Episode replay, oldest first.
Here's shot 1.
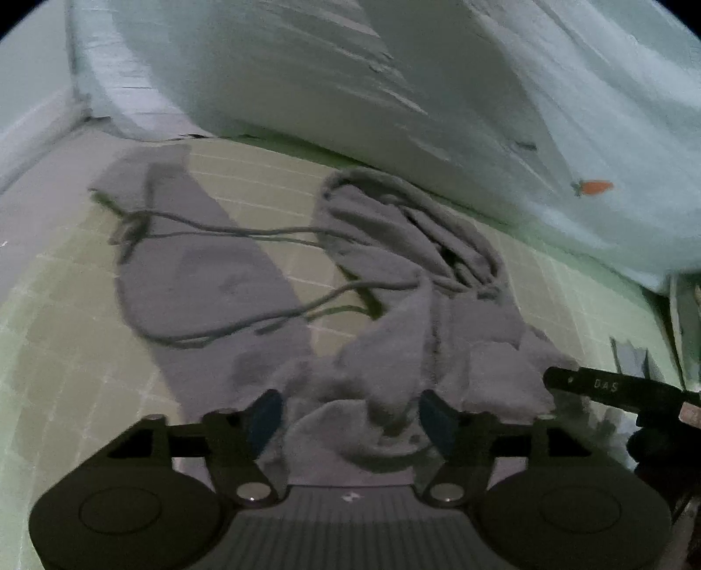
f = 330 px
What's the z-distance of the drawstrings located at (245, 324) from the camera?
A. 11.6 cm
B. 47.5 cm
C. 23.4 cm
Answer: C
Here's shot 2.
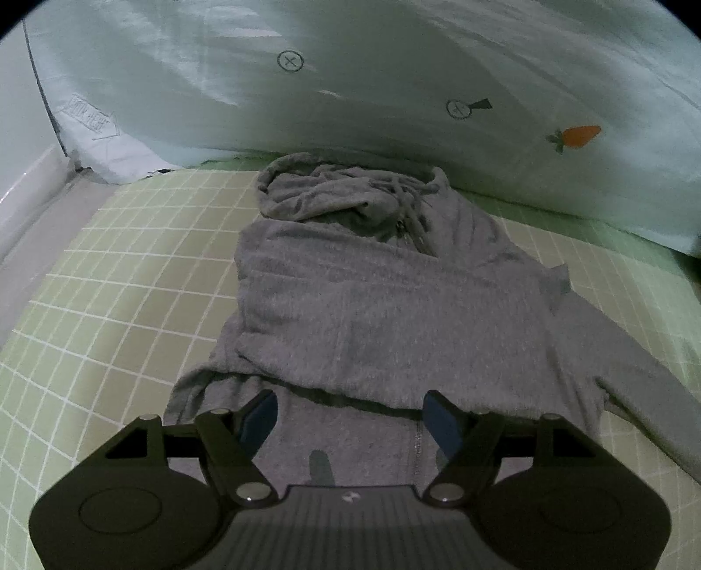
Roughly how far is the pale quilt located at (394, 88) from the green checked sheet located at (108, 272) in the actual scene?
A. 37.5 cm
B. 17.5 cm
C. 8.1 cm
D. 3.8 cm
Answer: A
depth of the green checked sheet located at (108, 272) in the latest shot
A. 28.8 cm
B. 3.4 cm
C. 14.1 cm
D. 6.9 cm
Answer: A
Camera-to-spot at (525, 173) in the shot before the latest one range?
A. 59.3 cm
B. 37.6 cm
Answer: B
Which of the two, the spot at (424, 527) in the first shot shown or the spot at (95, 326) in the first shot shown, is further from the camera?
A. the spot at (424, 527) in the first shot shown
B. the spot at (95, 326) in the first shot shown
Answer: B
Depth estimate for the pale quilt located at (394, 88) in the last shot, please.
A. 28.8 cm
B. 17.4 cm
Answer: A
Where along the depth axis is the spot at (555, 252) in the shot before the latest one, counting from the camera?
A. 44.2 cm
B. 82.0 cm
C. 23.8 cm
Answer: A
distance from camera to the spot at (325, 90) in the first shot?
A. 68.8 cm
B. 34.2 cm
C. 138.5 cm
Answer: B
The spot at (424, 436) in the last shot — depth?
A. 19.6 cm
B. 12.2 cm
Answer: A
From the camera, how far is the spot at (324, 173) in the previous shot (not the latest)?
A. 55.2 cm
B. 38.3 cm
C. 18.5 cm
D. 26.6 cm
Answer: B
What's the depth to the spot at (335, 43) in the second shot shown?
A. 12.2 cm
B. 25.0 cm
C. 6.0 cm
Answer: B
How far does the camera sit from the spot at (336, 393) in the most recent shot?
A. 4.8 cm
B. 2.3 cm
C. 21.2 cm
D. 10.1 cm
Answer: C
